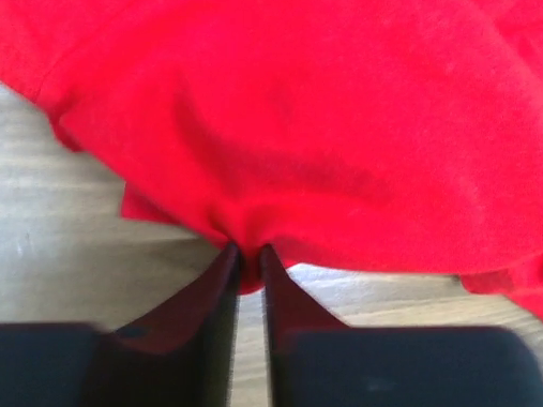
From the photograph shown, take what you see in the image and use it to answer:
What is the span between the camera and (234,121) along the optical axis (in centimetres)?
13.0

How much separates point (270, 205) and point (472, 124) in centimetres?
6.9

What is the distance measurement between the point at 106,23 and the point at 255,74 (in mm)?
46

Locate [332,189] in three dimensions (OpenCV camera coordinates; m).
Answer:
(0.020, -0.005, 0.139)

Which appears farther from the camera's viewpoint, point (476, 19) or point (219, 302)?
point (476, 19)

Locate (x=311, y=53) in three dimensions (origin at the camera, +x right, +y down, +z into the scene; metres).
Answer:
(0.012, -0.046, 0.127)

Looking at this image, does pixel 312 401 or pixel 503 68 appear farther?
pixel 503 68

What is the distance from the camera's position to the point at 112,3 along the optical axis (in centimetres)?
12.0

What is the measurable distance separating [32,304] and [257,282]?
0.080 metres

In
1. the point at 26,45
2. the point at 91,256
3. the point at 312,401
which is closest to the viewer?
the point at 312,401

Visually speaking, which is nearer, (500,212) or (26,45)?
(26,45)

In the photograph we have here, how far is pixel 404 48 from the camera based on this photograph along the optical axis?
125 mm

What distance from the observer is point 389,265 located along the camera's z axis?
147 mm

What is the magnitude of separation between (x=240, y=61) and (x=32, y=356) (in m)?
0.112

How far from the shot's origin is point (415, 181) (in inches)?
5.33

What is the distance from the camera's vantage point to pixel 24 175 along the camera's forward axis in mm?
126

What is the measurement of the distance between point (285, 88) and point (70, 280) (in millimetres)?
94

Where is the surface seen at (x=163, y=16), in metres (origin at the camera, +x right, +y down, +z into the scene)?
(-0.032, -0.055, 0.123)

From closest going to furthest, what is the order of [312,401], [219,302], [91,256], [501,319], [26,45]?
1. [312,401]
2. [219,302]
3. [26,45]
4. [91,256]
5. [501,319]

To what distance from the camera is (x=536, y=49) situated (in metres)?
0.178

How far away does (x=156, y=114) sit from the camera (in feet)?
0.416

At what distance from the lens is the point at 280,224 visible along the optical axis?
141mm
